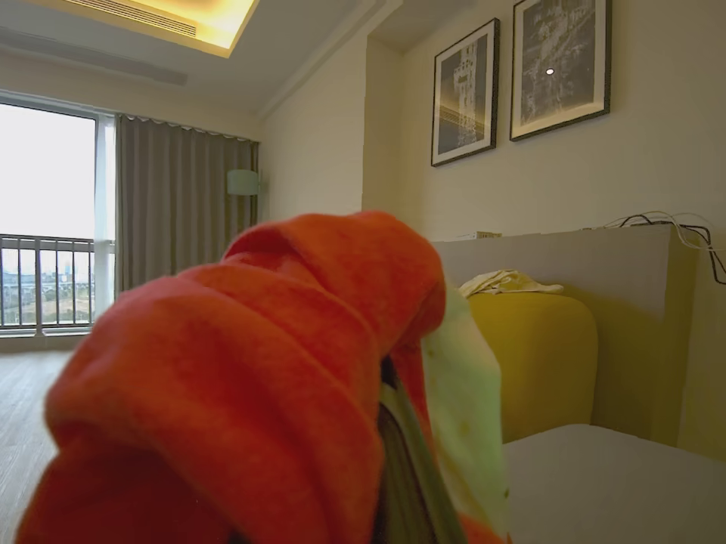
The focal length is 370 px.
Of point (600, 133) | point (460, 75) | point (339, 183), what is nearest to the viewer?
point (600, 133)

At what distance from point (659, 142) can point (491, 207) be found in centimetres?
67.8

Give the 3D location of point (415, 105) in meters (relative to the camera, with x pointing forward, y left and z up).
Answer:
(2.291, -0.316, 1.009)

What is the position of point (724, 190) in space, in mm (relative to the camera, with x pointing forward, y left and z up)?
(1126, -1073, 244)

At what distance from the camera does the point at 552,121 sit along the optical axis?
1.59m

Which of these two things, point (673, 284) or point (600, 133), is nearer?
point (673, 284)

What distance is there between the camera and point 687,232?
1.05 m

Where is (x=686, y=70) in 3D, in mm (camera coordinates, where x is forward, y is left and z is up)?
(1215, -1042, 651)

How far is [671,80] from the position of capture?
4.089ft

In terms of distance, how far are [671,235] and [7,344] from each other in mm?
4013

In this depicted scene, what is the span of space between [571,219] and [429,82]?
1.21 metres

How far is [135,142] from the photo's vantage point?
3.19 meters

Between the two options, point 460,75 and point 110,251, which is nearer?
point 460,75

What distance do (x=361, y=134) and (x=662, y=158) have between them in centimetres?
148.1

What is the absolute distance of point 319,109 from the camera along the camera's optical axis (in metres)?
2.72

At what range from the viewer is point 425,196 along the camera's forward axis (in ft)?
7.21

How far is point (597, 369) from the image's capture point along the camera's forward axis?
107.1 centimetres

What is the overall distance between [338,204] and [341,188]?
0.10 m

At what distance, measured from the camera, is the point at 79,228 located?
10.139ft

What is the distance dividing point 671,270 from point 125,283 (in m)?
3.51

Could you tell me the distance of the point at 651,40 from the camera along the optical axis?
129.4cm

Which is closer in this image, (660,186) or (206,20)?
(660,186)

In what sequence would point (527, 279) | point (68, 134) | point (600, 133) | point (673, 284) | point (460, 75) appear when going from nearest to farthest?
point (673, 284) → point (527, 279) → point (600, 133) → point (460, 75) → point (68, 134)
